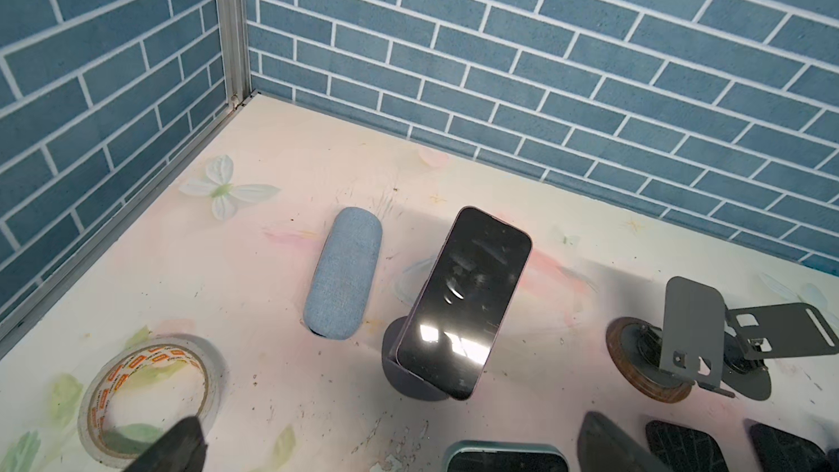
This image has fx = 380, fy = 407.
Input: If the hand keeps moving straight where it points, how far until the fingertips are level with the blue fabric case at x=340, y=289? Reply in plain English.
Output: Approximately 24.8 centimeters.
Input: How much does the wrist need to advance for the fingertips to be even with the black phone at x=445, y=340? Reply in plain English.
Output: Roughly 17.9 centimeters ahead of the tips.
Input: Should the jaws be shifted right to match up with the black phone at x=445, y=340?
Output: Yes.
Input: Could you tell me how far to the left or right the blue fabric case is from the fingers? Reply in plain English.
Output: 4.4 centimeters to the left, roughly.
